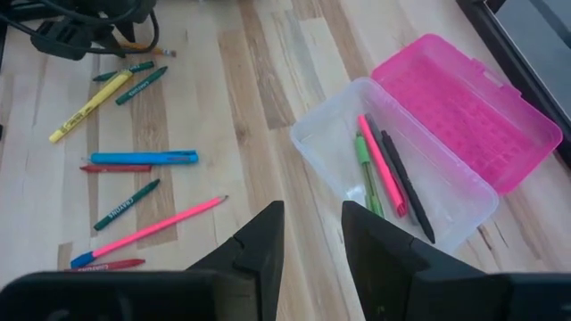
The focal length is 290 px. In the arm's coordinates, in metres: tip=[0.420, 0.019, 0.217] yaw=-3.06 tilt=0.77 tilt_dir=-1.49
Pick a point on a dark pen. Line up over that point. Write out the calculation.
Dark pen: at (406, 182)
Going straight down, the gripper lands at: (294, 263)
Gap right in the image ≈ 0.133 m
Gap up in the image ≈ 0.089 m
Image right, in the arm's axes = (cos(yaw), sin(yaw)) = (cos(-3.06), sin(-3.06)) = (-0.997, -0.082)
Image up, in the arm's axes = (-sin(yaw), cos(yaw)) = (0.082, -0.997)
Move = gap right * image right + gap up * image up = 0.133 * (-0.997, -0.082) + 0.089 * (0.082, -0.997) = (-0.125, -0.100) m
New position = tip + move = (0.420, 0.019) + (-0.125, -0.100) = (0.295, -0.081) m
Length of the move = sqrt((-0.125)^2 + (-0.100)^2) = 0.160 m
Already lined up (within 0.02 m)? 0.160 >= 0.02, so no
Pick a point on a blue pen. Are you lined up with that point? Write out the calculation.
Blue pen: at (143, 158)
Going straight down, the gripper lands at: (294, 263)
Gap right in the image ≈ -0.187 m
Gap up in the image ≈ 0.121 m
Image right, in the arm's axes = (cos(yaw), sin(yaw)) = (cos(-3.06), sin(-3.06)) = (-0.997, -0.082)
Image up, in the arm's axes = (-sin(yaw), cos(yaw)) = (0.082, -0.997)
Move = gap right * image right + gap up * image up = -0.187 * (-0.997, -0.082) + 0.121 * (0.082, -0.997) = (0.196, -0.105) m
New position = tip + move = (0.420, 0.019) + (0.196, -0.105) = (0.616, -0.086) m
Length of the move = sqrt(0.196^2 + (-0.105)^2) = 0.222 m
Lined up (within 0.02 m)? 0.222 >= 0.02, so no
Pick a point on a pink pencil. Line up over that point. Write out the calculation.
Pink pencil: at (153, 229)
Going straight down, the gripper lands at: (294, 263)
Gap right in the image ≈ -0.162 m
Gap up in the image ≈ 0.034 m
Image right, in the arm's axes = (cos(yaw), sin(yaw)) = (cos(-3.06), sin(-3.06)) = (-0.997, -0.082)
Image up, in the arm's axes = (-sin(yaw), cos(yaw)) = (0.082, -0.997)
Move = gap right * image right + gap up * image up = -0.162 * (-0.997, -0.082) + 0.034 * (0.082, -0.997) = (0.164, -0.021) m
New position = tip + move = (0.420, 0.019) + (0.164, -0.021) = (0.584, -0.002) m
Length of the move = sqrt(0.164^2 + (-0.021)^2) = 0.165 m
Already lined up (within 0.02 m)? 0.165 >= 0.02, so no
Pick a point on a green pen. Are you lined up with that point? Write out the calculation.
Green pen: at (366, 169)
Going straight down, the gripper lands at: (294, 263)
Gap right in the image ≈ 0.089 m
Gap up in the image ≈ 0.108 m
Image right, in the arm's axes = (cos(yaw), sin(yaw)) = (cos(-3.06), sin(-3.06)) = (-0.997, -0.082)
Image up, in the arm's axes = (-sin(yaw), cos(yaw)) = (0.082, -0.997)
Move = gap right * image right + gap up * image up = 0.089 * (-0.997, -0.082) + 0.108 * (0.082, -0.997) = (-0.080, -0.115) m
New position = tip + move = (0.420, 0.019) + (-0.080, -0.115) = (0.340, -0.096) m
Length of the move = sqrt((-0.080)^2 + (-0.115)^2) = 0.140 m
Lined up (within 0.02 m)? 0.140 >= 0.02, so no
